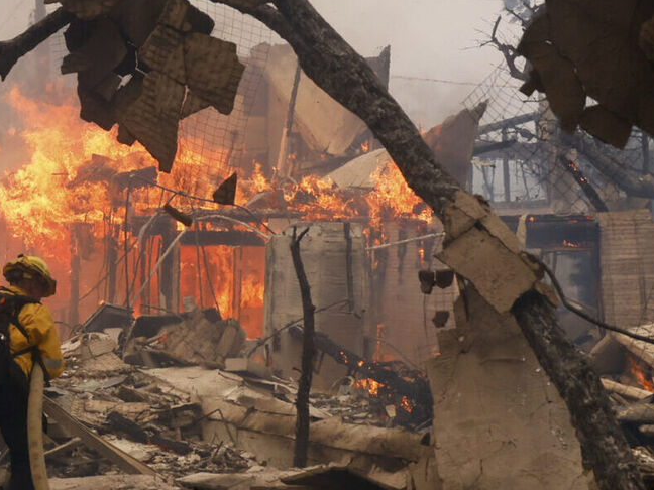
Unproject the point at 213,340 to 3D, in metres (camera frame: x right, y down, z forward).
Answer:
(-1.93, 1.62, 15.40)

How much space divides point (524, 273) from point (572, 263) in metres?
17.0

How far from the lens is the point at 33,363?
640cm

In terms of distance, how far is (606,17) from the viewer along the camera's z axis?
399cm

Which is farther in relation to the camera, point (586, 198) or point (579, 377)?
point (586, 198)

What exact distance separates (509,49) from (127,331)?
8.51 m

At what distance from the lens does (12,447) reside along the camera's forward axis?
6.35 m

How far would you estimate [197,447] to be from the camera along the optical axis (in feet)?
34.7

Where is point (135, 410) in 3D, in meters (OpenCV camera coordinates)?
(-2.41, 2.10, 11.36)

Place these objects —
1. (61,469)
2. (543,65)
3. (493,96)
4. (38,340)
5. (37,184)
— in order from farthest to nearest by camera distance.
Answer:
(37,184) → (493,96) → (61,469) → (38,340) → (543,65)

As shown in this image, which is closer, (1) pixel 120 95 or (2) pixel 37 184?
(1) pixel 120 95

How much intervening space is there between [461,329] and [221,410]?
591cm

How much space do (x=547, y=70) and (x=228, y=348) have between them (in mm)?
11891

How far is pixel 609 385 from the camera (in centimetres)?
1220

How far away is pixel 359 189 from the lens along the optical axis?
2204cm

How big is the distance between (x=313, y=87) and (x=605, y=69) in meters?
22.2

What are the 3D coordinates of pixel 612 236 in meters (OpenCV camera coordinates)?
(5.54, -0.18, 18.84)

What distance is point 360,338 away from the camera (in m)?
17.0

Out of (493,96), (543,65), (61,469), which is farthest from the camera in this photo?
(493,96)

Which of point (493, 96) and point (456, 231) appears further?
point (493, 96)

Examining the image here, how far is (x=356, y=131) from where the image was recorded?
2648 centimetres

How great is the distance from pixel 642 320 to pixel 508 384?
11.9 meters

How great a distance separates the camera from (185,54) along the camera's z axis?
464 cm
